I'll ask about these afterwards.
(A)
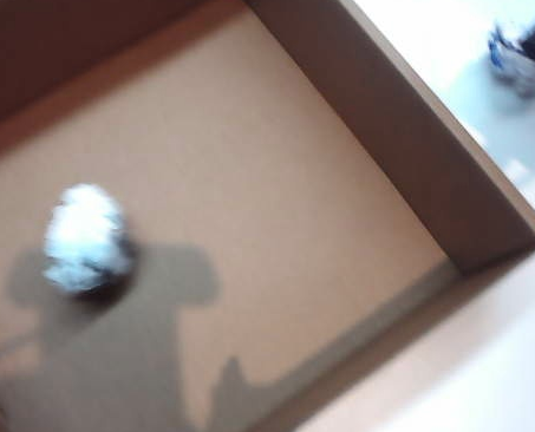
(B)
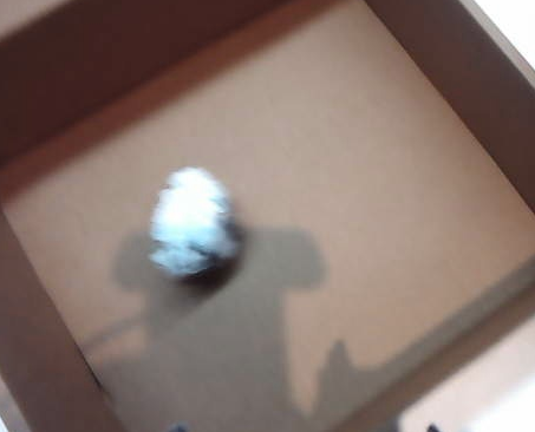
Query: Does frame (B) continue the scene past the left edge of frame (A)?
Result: yes
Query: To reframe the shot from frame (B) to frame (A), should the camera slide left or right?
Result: right
